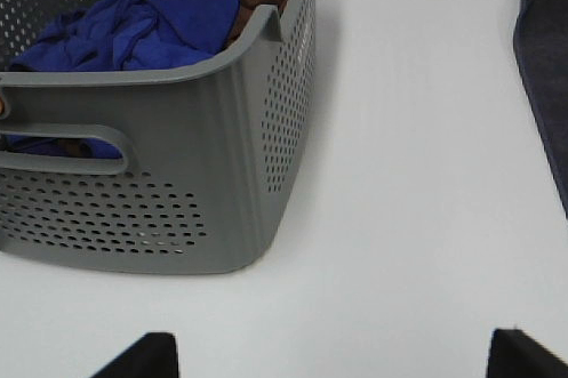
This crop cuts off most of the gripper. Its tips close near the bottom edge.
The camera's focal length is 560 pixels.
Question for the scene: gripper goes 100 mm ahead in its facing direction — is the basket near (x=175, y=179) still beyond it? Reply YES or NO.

YES

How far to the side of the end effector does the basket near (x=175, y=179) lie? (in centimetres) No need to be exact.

9 left

